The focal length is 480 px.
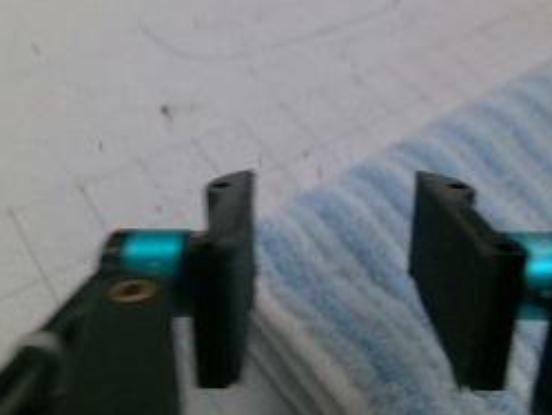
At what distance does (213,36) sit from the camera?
0.206 metres

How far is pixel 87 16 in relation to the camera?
7.88 inches

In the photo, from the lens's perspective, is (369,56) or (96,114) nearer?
(96,114)

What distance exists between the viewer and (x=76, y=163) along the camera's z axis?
153mm

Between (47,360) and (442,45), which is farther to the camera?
(442,45)

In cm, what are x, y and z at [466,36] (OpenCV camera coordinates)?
(9.9, -8.9, 24.3)

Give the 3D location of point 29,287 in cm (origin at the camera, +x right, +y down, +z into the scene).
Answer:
(-6.3, 2.0, 12.6)

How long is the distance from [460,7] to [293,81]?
13.1 cm

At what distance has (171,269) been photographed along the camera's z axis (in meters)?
0.078

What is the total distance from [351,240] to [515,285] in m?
0.070

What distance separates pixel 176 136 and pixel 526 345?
0.123 meters

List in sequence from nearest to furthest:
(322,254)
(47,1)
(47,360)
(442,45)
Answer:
(47,360), (322,254), (47,1), (442,45)

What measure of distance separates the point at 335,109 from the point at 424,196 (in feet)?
0.326

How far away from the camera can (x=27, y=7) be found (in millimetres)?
198

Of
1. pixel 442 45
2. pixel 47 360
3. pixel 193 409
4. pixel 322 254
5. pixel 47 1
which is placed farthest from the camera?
pixel 442 45

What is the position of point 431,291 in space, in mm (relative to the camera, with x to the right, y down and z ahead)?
(30, 16, 93)

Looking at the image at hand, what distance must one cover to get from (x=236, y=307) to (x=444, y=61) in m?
0.190

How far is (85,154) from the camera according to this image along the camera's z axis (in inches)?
6.11

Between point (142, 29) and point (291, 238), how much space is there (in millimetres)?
121

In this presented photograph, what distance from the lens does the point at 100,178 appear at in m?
0.151

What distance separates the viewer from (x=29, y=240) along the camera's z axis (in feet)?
0.439

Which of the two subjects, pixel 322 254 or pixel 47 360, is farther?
pixel 322 254

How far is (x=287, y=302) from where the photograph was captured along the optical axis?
0.381 feet
